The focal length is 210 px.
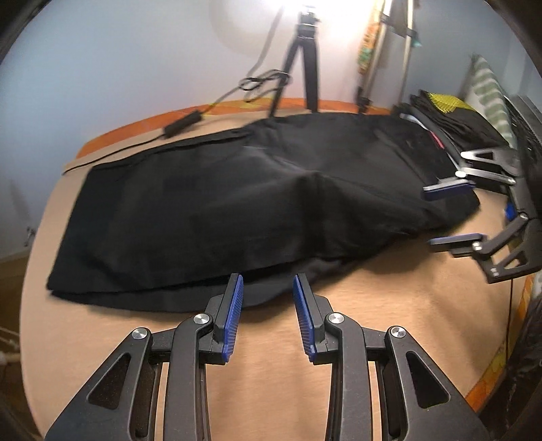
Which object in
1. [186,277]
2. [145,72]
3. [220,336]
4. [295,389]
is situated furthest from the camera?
[145,72]

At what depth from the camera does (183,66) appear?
27.7 centimetres

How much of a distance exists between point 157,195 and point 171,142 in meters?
0.100

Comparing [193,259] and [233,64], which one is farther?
[233,64]

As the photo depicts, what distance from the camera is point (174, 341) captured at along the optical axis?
5.8cm

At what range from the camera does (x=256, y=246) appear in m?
0.145

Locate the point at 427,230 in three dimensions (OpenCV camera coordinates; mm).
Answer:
(183, 6, 188)

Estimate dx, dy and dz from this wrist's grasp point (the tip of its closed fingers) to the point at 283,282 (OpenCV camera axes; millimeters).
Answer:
(11, 5, 11)

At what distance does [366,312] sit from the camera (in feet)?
0.441

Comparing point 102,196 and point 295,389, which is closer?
point 295,389

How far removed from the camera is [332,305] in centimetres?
13.8

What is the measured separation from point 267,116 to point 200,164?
159 mm

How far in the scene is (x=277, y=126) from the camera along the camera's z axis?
262mm

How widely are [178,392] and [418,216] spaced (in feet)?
0.709

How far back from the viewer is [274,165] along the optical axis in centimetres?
22.3

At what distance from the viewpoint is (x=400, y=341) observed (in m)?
0.054

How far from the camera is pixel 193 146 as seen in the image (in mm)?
245

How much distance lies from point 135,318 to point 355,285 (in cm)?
17.2

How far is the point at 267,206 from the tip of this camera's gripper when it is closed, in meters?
0.051

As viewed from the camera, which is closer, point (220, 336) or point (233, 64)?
point (220, 336)

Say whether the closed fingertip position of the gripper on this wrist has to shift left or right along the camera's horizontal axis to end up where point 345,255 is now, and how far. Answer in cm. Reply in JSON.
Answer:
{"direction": "right", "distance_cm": 6.2}

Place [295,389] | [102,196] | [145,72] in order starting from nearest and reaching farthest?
[295,389] < [102,196] < [145,72]

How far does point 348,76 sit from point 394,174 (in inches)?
11.96

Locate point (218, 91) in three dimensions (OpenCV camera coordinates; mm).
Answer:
(-97, -263, 341)

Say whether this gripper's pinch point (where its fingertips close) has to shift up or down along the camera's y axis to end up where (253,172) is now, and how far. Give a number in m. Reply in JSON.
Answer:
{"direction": "up", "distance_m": 0.091}

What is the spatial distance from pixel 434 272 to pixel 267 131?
10.35 inches

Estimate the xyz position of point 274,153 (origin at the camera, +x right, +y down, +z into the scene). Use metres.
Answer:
(0.008, -0.085, 0.239)
